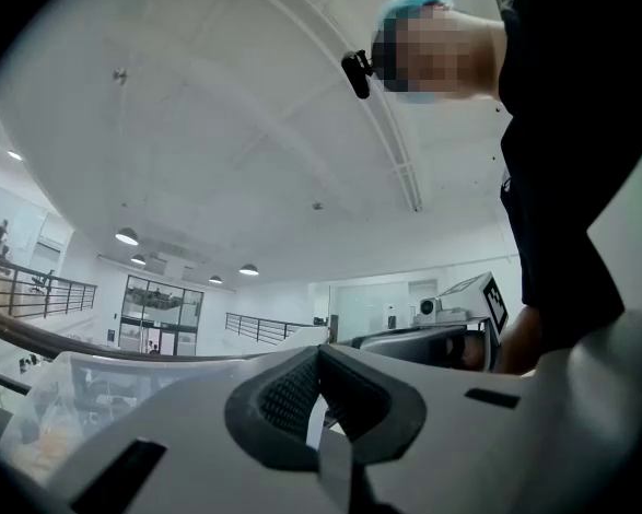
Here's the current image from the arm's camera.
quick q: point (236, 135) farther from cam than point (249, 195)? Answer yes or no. No
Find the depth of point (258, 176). 9.4 ft
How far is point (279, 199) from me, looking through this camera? 11.6 ft
